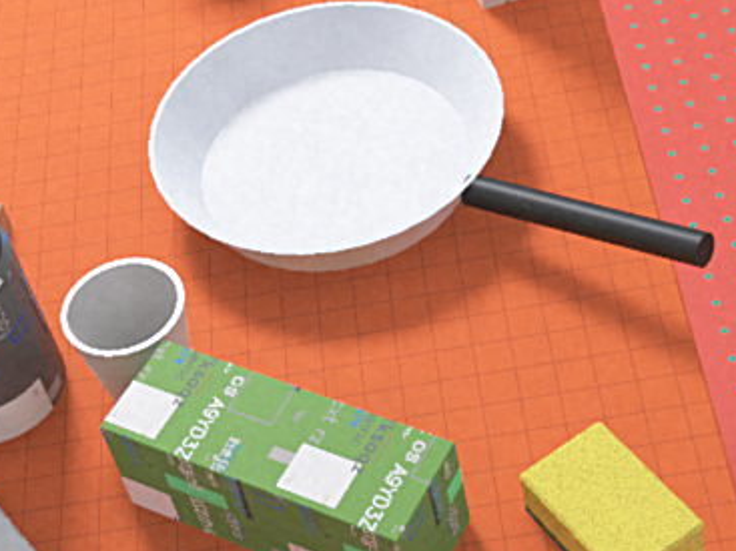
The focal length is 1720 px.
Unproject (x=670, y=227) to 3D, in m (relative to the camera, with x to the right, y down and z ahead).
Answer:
(0.177, -0.028, 1.008)

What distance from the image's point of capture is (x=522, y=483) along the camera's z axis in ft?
3.146

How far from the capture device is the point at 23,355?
1.031 metres

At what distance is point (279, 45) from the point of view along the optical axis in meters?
1.234

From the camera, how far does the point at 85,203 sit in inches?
47.16

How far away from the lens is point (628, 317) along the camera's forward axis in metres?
1.060

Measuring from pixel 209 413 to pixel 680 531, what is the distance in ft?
0.867

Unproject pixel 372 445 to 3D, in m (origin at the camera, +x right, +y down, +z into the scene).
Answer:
(0.002, 0.092, 0.932)

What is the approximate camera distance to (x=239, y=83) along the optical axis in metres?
1.228

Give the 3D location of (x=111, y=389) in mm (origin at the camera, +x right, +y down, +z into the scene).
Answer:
(-154, 68, 1041)

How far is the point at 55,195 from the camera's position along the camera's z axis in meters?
1.208

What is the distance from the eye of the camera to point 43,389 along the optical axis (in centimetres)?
106.0

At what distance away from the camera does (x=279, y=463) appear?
93.4cm
